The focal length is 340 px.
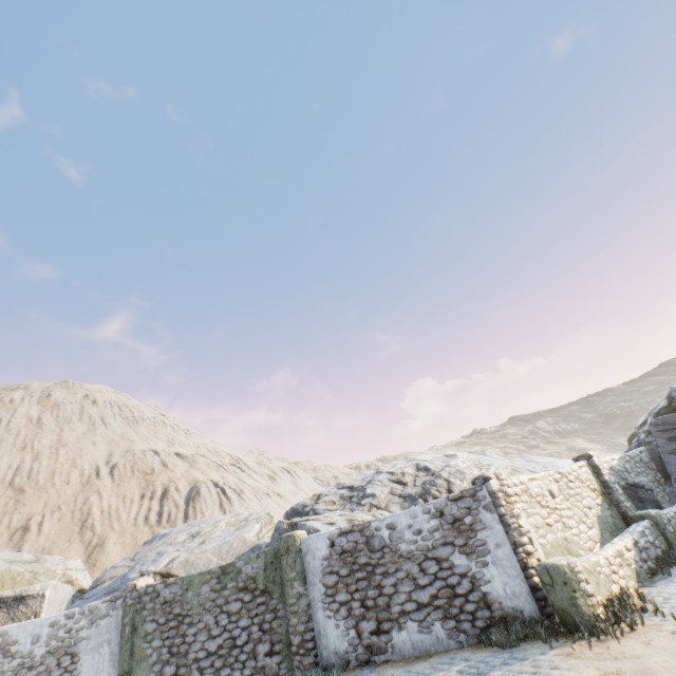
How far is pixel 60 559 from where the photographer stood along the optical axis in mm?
18062

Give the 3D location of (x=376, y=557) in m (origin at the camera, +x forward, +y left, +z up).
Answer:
(9.05, -1.03, -5.87)

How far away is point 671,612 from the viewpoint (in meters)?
5.91

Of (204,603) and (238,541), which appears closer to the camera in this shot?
(204,603)

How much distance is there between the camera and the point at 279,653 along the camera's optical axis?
9016mm

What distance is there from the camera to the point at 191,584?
10.8m

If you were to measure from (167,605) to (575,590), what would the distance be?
11491 mm

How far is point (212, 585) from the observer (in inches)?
412

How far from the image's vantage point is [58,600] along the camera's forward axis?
48.4 ft

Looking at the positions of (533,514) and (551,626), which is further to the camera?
(533,514)

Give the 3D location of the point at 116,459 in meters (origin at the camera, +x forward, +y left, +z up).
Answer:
(51.03, 33.41, -18.42)

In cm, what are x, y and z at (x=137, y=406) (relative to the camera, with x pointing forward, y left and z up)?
(7781, 4608, -1568)

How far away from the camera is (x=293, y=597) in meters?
9.30

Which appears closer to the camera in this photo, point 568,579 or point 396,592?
point 568,579

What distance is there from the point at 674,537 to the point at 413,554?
8182 millimetres

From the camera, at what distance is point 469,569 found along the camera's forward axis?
8.17 meters

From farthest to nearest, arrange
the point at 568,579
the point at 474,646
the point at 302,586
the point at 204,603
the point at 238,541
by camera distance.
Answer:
the point at 238,541 > the point at 204,603 > the point at 302,586 > the point at 474,646 > the point at 568,579

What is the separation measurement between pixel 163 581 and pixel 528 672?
10.8 meters

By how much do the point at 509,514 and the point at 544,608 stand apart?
1834 millimetres

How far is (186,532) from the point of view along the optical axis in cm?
1703

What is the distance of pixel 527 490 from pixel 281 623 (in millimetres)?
7719

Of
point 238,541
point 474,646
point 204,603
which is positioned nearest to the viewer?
point 474,646

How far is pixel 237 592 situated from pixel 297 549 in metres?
2.37
